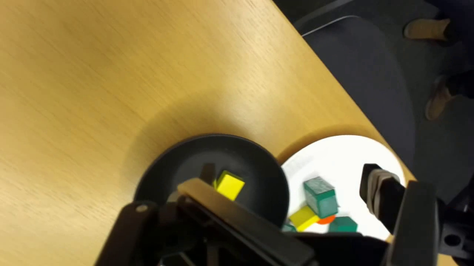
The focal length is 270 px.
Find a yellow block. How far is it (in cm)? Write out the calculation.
Position in the image: (303, 218)
Edges: (298, 210), (309, 225)
Span in pixels = sqrt((309 - 298)^2 + (225 - 210)^2) = 19 px
Physical span: about 2.5 cm
Depth = focal length * physical span / span in pixels = 270 * 2.5 / 19 = 35.5 cm
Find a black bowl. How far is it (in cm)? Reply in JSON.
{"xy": [237, 155], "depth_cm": 33.9}
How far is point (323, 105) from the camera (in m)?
0.36
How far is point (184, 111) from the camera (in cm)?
32.5
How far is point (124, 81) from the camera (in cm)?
30.3
